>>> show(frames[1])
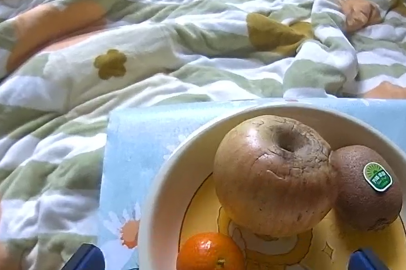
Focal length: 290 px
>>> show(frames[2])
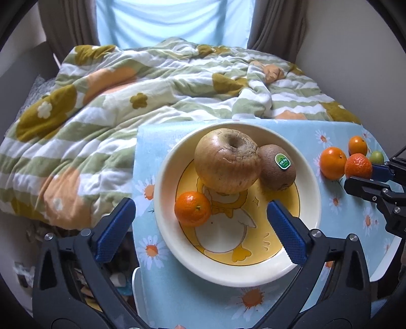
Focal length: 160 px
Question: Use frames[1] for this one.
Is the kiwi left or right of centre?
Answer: right

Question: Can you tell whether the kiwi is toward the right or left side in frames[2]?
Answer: right

